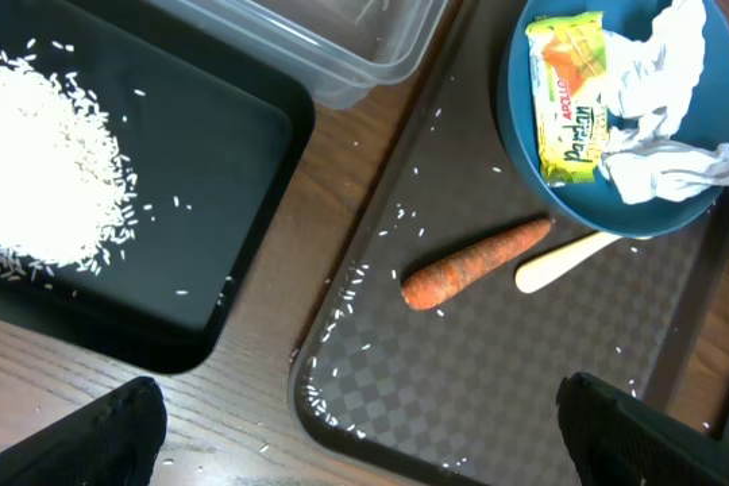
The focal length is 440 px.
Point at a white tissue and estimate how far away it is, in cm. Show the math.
Location: (668, 170)
Opposite edges: (674, 142), (676, 201)
Apparent span = √((676 − 674)² + (201 − 142)²) = 59 px
Actual span ≈ 4.3 cm
Distance = focal length × actual span / apparent span = 440 × 4.3 / 59 = 32.1 cm
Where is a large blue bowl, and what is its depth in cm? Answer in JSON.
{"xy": [713, 123], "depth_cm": 33.5}
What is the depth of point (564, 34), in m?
0.317
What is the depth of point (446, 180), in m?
0.322
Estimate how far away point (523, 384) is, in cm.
34.0
